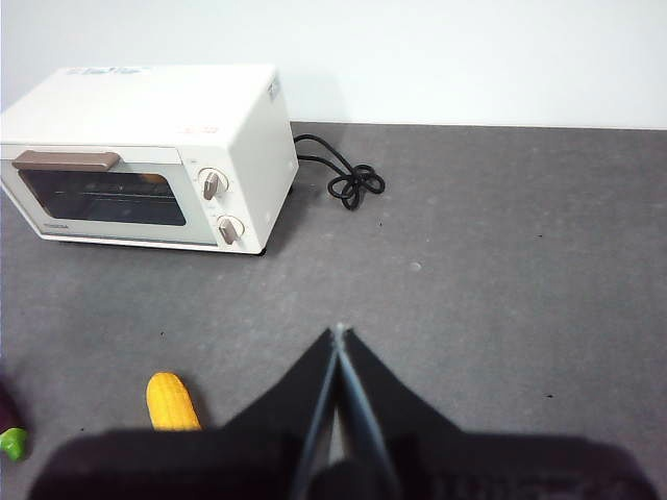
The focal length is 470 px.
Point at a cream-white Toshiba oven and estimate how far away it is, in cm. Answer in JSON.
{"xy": [157, 156], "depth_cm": 56.5}
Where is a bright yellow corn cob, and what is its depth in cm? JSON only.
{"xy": [172, 400], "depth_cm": 50.3}
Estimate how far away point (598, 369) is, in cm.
51.9
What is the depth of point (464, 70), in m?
0.824
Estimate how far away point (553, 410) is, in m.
0.491
